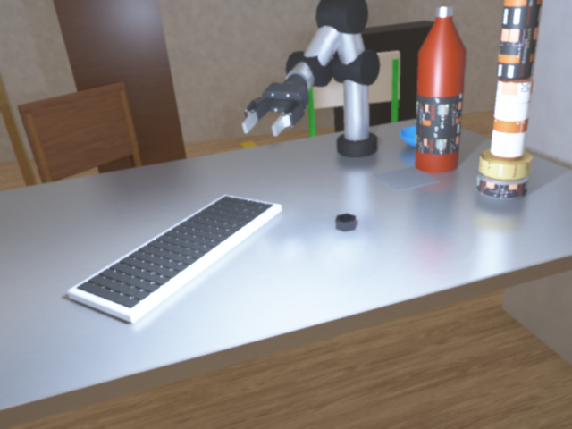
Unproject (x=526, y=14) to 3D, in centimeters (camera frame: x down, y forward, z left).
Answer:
(-30.3, 73.8, -36.6)

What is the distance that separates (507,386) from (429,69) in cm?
105.1

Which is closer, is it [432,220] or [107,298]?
[107,298]

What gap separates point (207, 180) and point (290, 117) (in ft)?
0.838

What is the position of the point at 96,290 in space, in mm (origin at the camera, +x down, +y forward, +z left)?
(104, 670, 262)

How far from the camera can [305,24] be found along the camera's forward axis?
3812mm

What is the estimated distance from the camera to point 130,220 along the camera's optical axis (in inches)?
35.81

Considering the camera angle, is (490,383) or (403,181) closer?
(403,181)

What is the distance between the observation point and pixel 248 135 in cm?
414.9

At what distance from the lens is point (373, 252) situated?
732 mm

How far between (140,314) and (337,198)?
436 mm

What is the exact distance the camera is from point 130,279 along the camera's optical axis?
68.8 cm

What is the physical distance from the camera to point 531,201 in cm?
84.1

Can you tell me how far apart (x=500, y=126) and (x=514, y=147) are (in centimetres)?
4.3

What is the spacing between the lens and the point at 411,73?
3.201 m

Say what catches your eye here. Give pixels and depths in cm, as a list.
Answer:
- can (501, 188): 84.3 cm
- nut (345, 222): 79.0 cm

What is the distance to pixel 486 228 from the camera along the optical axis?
2.523 ft
